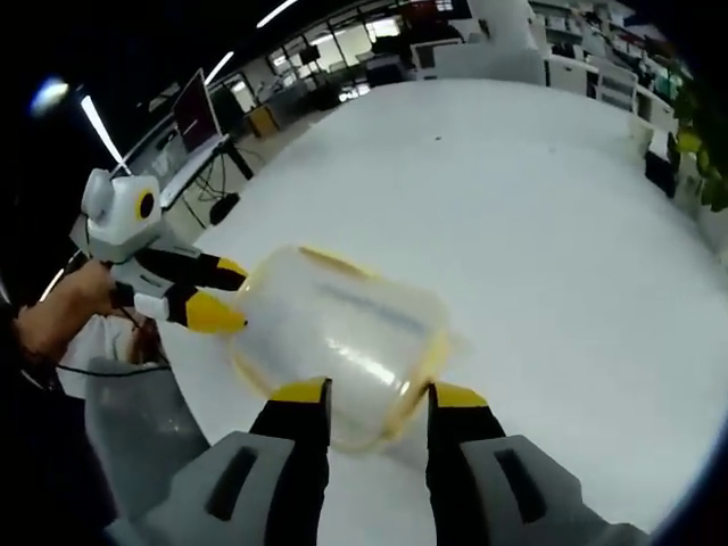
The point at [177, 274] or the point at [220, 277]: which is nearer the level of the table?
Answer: the point at [220, 277]
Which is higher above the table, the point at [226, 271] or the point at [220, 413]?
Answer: the point at [226, 271]
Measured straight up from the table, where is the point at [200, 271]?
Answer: ~0.103m
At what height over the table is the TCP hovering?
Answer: ~0.064m
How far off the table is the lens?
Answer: ~0.197m
